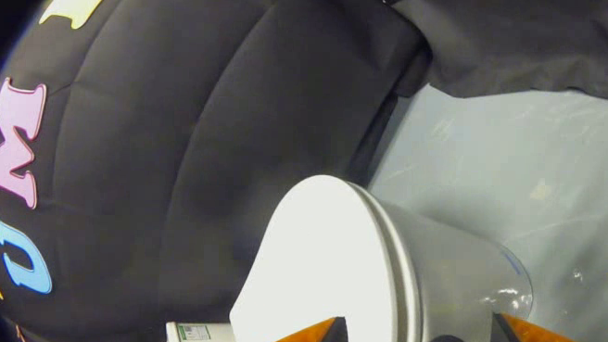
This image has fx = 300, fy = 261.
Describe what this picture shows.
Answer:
A clear cylindrical container with a white lid sits on a grey surface beside black fabric with colourful letters on it, with orange-tipped gripper fingers at the bottom edge.
Between the surface at (419, 174) and the grey floor at (606, 175), what's the distance? Roughly is fine.
Answer:
544 millimetres
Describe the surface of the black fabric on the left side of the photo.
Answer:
plain black with curved creases
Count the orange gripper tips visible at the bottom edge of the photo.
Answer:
There are two orange gripper tips.
